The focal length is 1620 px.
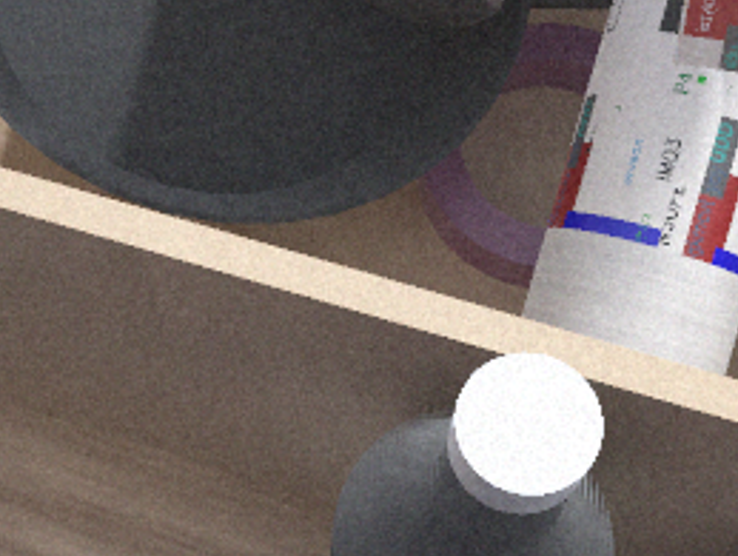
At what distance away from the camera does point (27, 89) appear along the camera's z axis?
62.2cm

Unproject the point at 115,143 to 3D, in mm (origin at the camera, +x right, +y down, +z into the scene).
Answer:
(-98, -52, 624)

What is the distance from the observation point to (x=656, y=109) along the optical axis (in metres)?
0.568

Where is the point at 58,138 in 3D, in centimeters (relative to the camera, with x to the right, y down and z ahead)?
(-11.6, -5.2, 60.0)

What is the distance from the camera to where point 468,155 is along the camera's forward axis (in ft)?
2.236

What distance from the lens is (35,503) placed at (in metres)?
0.623

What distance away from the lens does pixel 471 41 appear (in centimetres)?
65.4

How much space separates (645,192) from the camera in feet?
1.853

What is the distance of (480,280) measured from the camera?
0.661 m

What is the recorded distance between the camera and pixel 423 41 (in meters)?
0.672

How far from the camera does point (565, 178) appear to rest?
59.4 centimetres
